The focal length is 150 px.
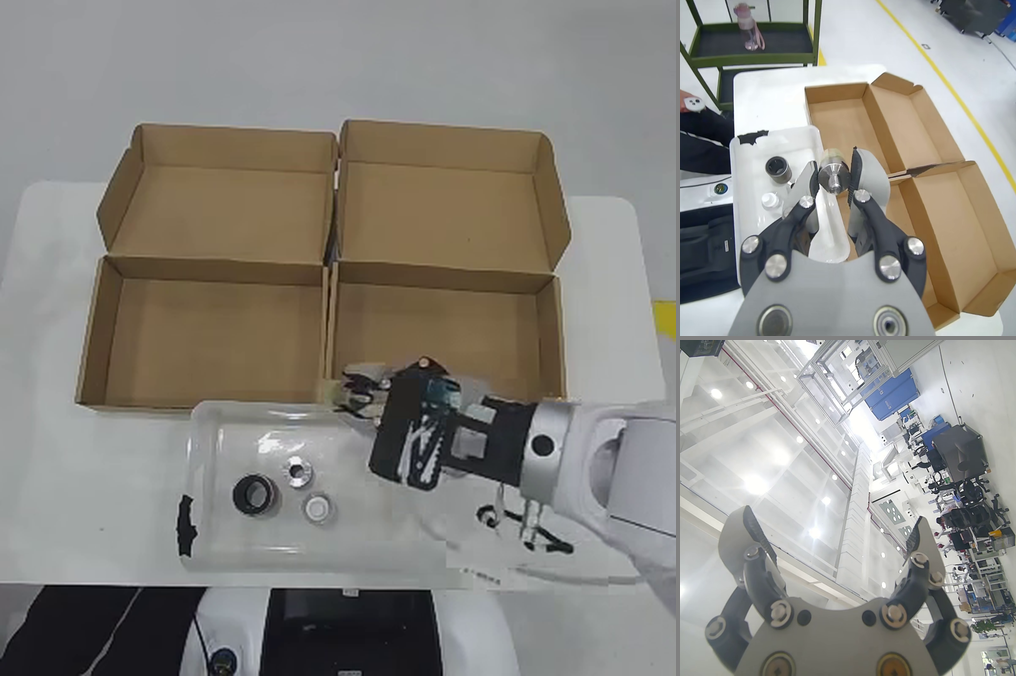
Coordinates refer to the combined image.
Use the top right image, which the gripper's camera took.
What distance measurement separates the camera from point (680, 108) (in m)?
0.500

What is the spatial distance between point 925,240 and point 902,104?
0.436 meters

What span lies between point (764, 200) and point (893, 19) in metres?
3.175

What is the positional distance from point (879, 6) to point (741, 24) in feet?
8.923

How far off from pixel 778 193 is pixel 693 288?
22.89 inches

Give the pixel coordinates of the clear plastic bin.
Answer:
(746,159)

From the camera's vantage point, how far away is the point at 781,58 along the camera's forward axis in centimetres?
76.9

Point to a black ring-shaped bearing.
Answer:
(778, 170)

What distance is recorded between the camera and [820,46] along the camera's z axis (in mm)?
1581

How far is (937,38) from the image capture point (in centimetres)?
223.7

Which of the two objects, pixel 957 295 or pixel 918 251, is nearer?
pixel 918 251

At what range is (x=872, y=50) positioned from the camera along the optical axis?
5.663 feet

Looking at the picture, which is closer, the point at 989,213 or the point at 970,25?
the point at 989,213

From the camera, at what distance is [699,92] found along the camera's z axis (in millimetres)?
1087

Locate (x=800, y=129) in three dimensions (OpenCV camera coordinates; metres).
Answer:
(-0.117, -0.093, 0.355)

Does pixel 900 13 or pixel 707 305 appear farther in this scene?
pixel 900 13

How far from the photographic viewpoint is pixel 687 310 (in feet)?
1.361

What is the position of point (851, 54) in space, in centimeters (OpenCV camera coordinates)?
(3.7, -128.2, 162.6)

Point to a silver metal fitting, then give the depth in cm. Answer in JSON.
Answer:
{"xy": [832, 176], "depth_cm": 11.2}

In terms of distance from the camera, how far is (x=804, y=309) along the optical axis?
0.158 ft
